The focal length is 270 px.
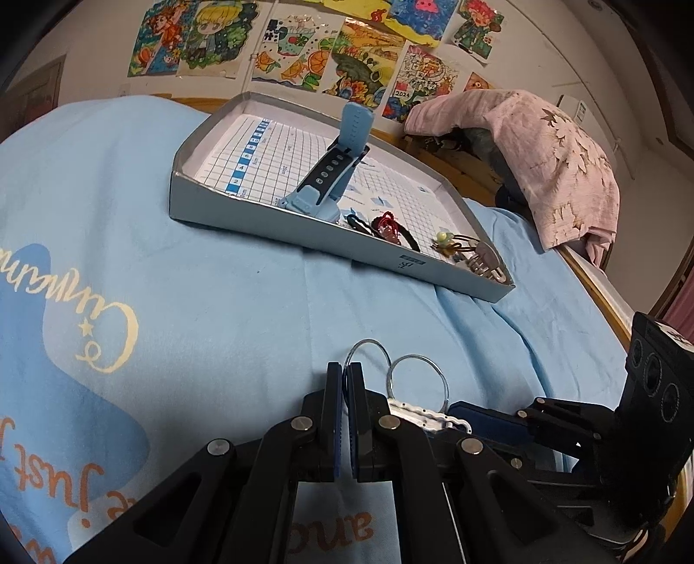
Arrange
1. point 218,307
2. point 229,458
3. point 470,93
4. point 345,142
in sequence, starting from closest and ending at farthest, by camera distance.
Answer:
point 229,458 → point 218,307 → point 345,142 → point 470,93

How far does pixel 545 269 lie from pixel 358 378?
0.39 m

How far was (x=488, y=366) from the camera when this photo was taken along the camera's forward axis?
0.18 metres

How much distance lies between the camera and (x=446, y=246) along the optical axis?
27.2 centimetres

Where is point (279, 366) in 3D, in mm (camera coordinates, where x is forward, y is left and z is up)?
(128, 31, -32)

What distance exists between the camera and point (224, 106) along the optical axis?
0.669ft

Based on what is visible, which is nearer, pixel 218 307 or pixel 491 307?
pixel 218 307

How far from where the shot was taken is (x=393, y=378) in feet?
0.49

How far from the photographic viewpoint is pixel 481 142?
21.74 inches

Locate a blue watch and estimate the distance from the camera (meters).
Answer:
(334, 178), 0.163 meters

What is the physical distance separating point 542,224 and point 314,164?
0.40m

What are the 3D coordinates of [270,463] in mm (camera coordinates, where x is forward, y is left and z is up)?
(60, 19, -42)

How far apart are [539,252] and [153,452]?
0.53m

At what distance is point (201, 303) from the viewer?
13.0 centimetres

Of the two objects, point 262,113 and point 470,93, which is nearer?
point 262,113

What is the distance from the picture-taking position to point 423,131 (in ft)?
2.50

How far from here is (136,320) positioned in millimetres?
106

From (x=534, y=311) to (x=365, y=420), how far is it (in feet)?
0.97
